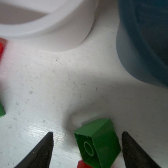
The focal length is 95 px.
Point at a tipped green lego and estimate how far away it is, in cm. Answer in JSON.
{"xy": [97, 142], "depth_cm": 7.9}
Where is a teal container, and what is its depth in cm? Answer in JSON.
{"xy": [157, 58], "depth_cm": 4.2}
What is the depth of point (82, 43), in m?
0.112
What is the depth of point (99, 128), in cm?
8.5
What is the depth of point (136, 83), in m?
0.106
